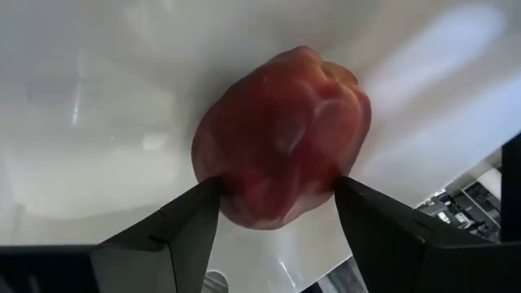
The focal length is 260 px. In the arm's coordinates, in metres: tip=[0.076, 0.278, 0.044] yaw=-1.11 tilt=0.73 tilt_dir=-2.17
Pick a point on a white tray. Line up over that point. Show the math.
White tray: at (97, 106)
Spot straight below the gripper: (283, 192)
Offset right in the picture ~ -0.056 m
Offset up in the picture ~ 0.029 m
Picture right, in the arm's axes = (cos(yaw), sin(yaw)) = (cos(-1.11), sin(-1.11)) = (0.445, -0.896)
Picture up, in the arm's axes = (-sin(yaw), cos(yaw)) = (0.896, 0.445)
Move = offset right * picture right + offset up * picture up = -0.056 * (0.445, -0.896) + 0.029 * (0.896, 0.445) = (0.001, 0.063) m
New position = tip + move = (0.076, 0.278) + (0.001, 0.063) = (0.077, 0.341) m
Length of the move = sqrt(0.001**2 + 0.063**2) = 0.063 m
Lined up before the move (within 0.02 m)? 0.063 >= 0.02, so no
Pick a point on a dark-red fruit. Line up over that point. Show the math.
Dark-red fruit: at (280, 139)
Spot straight below the gripper: (283, 192)
Offset right in the picture ~ 0.001 m
Offset up in the picture ~ 0.024 m
Picture right, in the arm's axes = (cos(yaw), sin(yaw)) = (cos(-1.11), sin(-1.11)) = (0.445, -0.896)
Picture up, in the arm's axes = (-sin(yaw), cos(yaw)) = (0.896, 0.445)
Move = offset right * picture right + offset up * picture up = 0.001 * (0.445, -0.896) + 0.024 * (0.896, 0.445) = (0.022, 0.010) m
New position = tip + move = (0.076, 0.278) + (0.022, 0.010) = (0.098, 0.288) m
Length of the move = sqrt(0.022**2 + 0.010**2) = 0.024 m
Lined up before the move (within 0.02 m)? 0.024 >= 0.02, so no
